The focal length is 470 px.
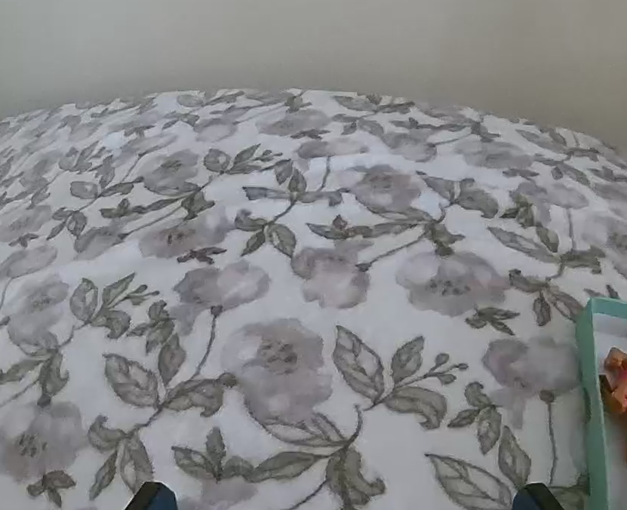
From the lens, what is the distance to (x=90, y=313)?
1.051 ft

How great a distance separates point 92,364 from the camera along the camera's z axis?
28.6 centimetres

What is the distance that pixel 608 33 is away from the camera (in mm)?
431

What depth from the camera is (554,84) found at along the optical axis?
0.494m

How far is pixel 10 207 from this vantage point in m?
0.459

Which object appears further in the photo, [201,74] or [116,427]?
[201,74]

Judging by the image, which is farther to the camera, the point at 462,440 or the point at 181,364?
the point at 181,364

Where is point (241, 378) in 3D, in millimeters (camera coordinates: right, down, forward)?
(-44, 73, 269)

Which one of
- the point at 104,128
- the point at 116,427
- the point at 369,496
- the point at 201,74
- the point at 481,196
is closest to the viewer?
the point at 369,496

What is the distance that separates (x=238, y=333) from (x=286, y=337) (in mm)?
32

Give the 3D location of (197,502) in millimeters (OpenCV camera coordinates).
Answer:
(-64, 127, 213)

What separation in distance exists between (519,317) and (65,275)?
356 millimetres

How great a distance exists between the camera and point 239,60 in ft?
1.956

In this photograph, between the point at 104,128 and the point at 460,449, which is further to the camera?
the point at 104,128

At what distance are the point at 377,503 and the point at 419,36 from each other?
1.681 feet

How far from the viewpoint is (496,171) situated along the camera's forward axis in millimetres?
414

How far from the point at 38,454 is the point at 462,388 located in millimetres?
269

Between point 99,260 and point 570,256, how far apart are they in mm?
381

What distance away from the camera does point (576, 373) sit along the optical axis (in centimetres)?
25.3

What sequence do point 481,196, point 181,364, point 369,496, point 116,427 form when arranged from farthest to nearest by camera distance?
point 481,196
point 181,364
point 116,427
point 369,496

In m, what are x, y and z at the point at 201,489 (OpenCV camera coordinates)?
(-0.062, 0.121, 0.219)

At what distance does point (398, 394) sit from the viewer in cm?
25.4

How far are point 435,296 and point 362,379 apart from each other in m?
0.082
